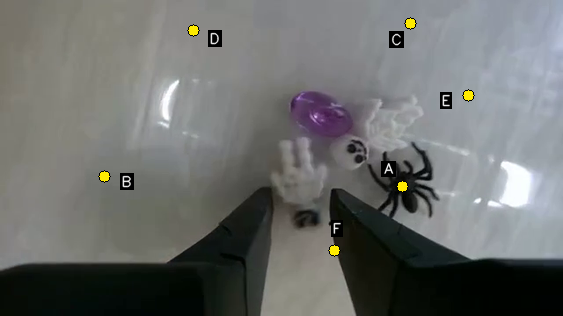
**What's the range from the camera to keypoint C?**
4.1 in

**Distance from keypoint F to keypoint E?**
3.2 in

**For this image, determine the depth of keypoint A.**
4.3 in

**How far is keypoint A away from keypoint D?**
3.7 in

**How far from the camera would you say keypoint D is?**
3.8 in

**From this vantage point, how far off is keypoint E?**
4.4 in

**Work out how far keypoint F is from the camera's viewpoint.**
4.4 in

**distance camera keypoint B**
3.9 in

